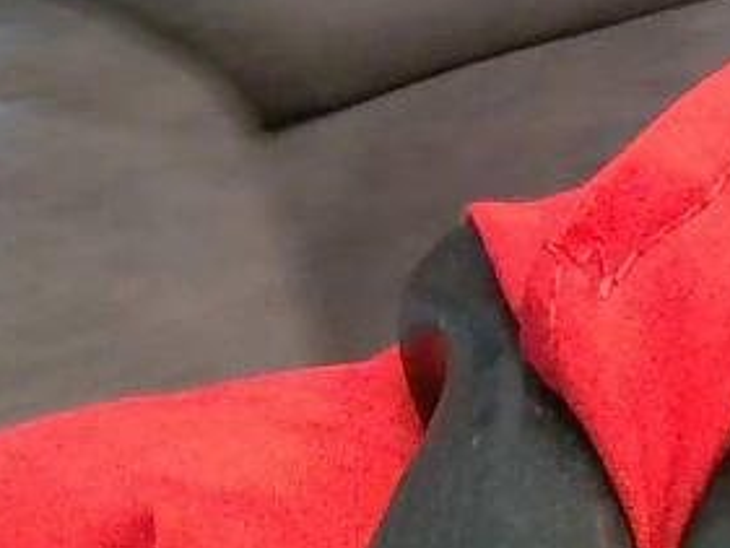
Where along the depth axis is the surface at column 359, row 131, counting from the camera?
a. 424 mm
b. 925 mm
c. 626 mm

c.

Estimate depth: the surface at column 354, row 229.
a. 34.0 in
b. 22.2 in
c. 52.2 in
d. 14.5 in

b.

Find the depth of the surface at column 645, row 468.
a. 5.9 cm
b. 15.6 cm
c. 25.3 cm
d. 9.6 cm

a.

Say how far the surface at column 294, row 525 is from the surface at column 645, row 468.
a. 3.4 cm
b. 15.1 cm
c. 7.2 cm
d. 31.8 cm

a.

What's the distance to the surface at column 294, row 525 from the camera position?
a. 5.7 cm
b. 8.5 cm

b.

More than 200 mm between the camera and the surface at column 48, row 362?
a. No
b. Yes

b.

